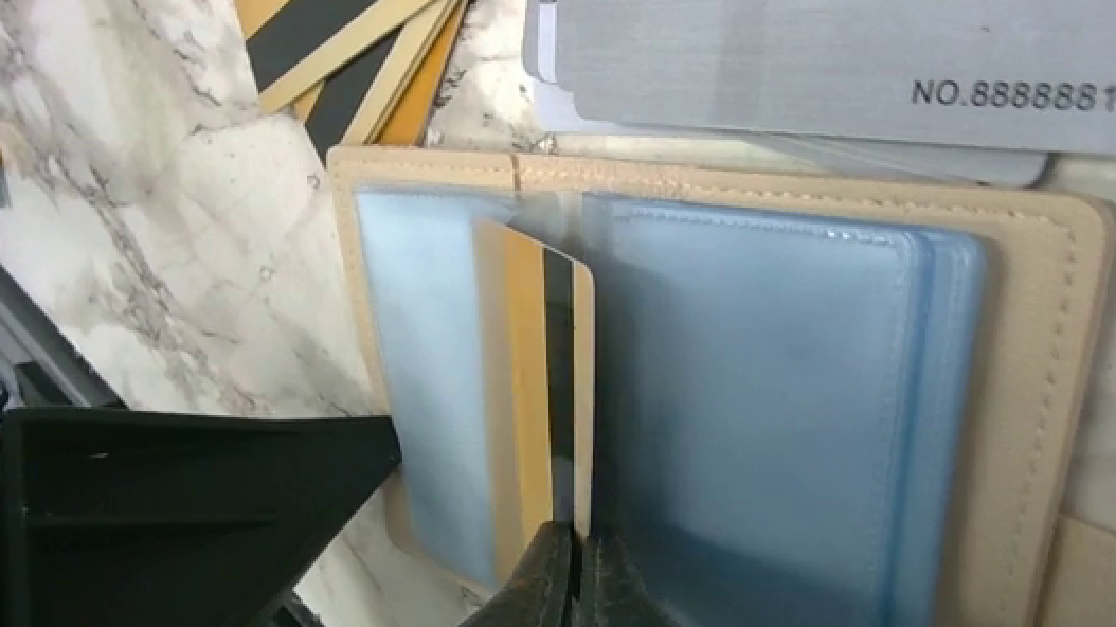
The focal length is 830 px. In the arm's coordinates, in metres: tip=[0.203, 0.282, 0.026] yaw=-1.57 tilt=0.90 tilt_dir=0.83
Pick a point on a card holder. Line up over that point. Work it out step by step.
Card holder: pixel (1038, 407)
Where the gripper would land: (615, 528)
Offset right in the image ≈ 0.068 m
Offset up in the image ≈ 0.034 m
Image right, in the arm's axes = (cos(yaw), sin(yaw)) = (cos(-1.57), sin(-1.57)) = (0.001, -1.000)
Image up, in the arm's axes = (-sin(yaw), cos(yaw)) = (1.000, 0.001)
Move = offset right × image right + offset up × image up = 0.068 × (0.001, -1.000) + 0.034 × (1.000, 0.001) = (0.034, -0.068) m
Target = tip + move = (0.203, 0.282) + (0.034, -0.068) = (0.237, 0.214) m
Length of the move = √(0.034² + (-0.068)²) = 0.076 m
Lined up before moving (within 0.02 m)? 0.076 ≥ 0.02, so no
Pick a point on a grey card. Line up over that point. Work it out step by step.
Grey card: pixel (869, 28)
Where the gripper would land: (615, 528)
Offset right in the image ≈ 0.044 m
Offset up in the image ≈ 0.080 m
Image right, in the arm's axes = (cos(yaw), sin(yaw)) = (cos(-1.57), sin(-1.57)) = (0.001, -1.000)
Image up, in the arm's axes = (-sin(yaw), cos(yaw)) = (1.000, 0.001)
Move = offset right × image right + offset up × image up = 0.044 × (0.001, -1.000) + 0.080 × (1.000, 0.001) = (0.080, -0.044) m
Target = tip + move = (0.203, 0.282) + (0.080, -0.044) = (0.283, 0.238) m
Length of the move = √(0.080² + (-0.044)²) = 0.091 m
Lined up before moving (within 0.02 m)? 0.091 ≥ 0.02, so no
